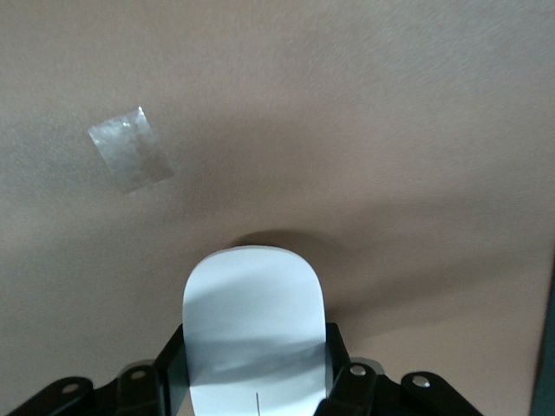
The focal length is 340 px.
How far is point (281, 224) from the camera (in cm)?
14.5
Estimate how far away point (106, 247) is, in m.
0.15
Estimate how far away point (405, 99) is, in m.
0.13
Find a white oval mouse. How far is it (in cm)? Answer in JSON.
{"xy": [255, 320], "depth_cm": 13.7}
